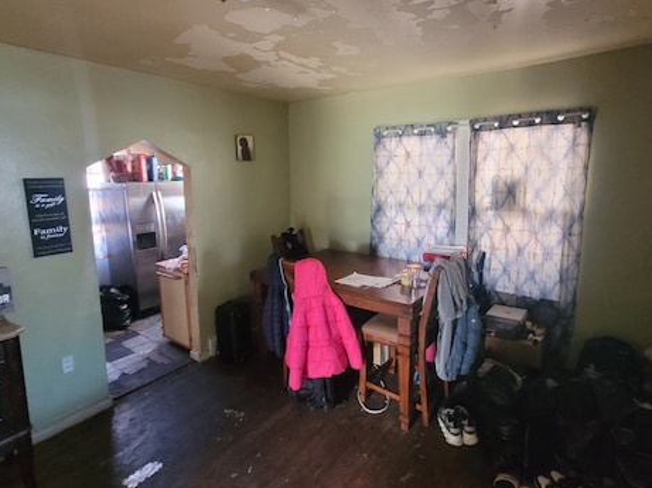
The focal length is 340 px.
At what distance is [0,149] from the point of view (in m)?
2.07

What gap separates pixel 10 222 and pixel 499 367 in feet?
10.5

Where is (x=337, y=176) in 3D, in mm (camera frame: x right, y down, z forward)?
(128, -738, 3552)

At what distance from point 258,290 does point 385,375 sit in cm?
135

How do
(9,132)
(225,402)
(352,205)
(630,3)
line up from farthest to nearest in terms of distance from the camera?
1. (352,205)
2. (225,402)
3. (9,132)
4. (630,3)

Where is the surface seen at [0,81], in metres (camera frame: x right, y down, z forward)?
(-1.88, -0.96, 2.02)

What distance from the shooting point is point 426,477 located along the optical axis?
2.01 meters

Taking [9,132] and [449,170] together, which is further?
[449,170]

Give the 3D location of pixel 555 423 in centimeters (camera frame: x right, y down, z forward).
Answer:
(132, 102, 198)

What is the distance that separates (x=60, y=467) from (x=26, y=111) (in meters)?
2.13

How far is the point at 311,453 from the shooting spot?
222cm

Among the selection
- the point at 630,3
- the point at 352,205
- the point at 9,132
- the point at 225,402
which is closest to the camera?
the point at 630,3

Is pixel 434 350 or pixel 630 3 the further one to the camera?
pixel 434 350

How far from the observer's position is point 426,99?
2823mm

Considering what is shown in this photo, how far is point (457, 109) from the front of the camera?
269 cm

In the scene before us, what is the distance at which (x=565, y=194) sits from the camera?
2315 mm

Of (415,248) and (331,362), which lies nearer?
(331,362)

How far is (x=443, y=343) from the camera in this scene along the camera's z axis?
2156mm

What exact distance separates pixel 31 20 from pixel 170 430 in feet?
8.18

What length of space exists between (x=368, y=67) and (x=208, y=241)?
2056 mm

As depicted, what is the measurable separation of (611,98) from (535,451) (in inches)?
88.6

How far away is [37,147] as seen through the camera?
7.21 feet

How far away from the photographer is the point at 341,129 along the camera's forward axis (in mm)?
3408
